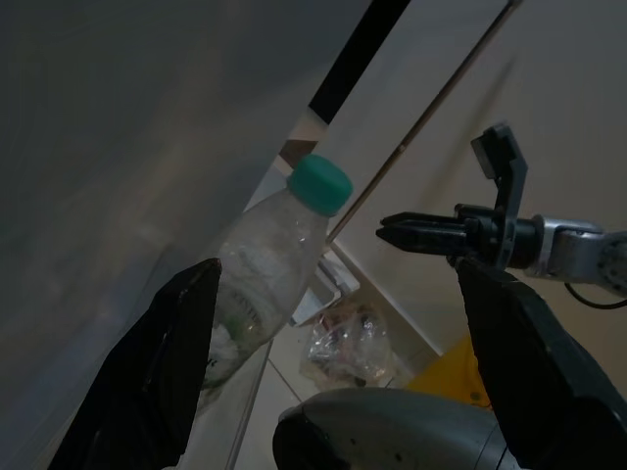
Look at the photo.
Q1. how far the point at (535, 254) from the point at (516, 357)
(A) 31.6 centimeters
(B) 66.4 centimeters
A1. (A)

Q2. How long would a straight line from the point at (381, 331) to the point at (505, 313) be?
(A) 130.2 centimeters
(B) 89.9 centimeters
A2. (B)

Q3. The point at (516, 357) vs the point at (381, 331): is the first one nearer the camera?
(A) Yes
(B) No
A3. (A)

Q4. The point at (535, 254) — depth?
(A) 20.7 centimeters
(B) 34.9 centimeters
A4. (B)

